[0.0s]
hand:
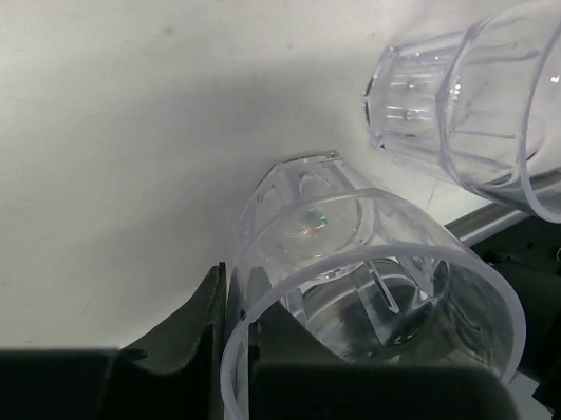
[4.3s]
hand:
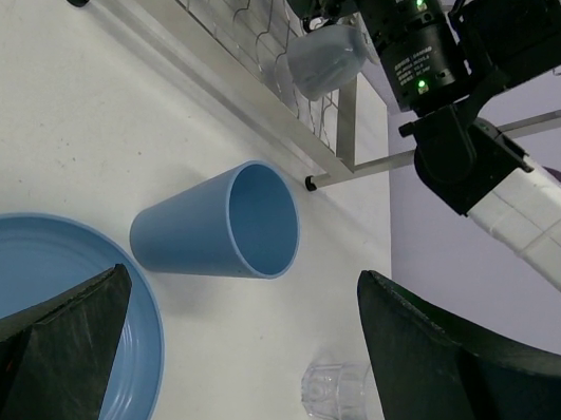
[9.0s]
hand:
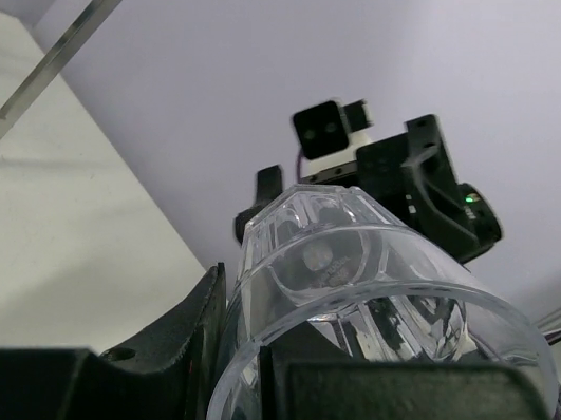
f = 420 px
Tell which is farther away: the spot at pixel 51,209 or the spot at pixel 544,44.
the spot at pixel 544,44
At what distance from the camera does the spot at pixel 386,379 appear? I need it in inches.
1.3 in
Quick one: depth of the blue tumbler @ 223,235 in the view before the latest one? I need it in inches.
10.8 in
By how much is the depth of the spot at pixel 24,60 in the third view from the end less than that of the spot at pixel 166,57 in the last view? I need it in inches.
25.0 in
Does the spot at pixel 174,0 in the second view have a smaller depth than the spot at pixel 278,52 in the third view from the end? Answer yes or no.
no
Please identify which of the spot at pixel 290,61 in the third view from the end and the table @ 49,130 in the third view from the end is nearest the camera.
the table @ 49,130 in the third view from the end
